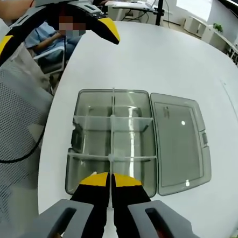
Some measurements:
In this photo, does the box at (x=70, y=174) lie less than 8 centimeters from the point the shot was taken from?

No

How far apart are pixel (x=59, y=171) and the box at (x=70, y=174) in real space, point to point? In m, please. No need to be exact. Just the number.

0.06

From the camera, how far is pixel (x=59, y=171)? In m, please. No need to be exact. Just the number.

0.16

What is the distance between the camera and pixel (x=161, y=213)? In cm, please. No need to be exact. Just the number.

4

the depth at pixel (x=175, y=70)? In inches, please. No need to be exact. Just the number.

11

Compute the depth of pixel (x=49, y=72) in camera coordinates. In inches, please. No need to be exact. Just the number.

33

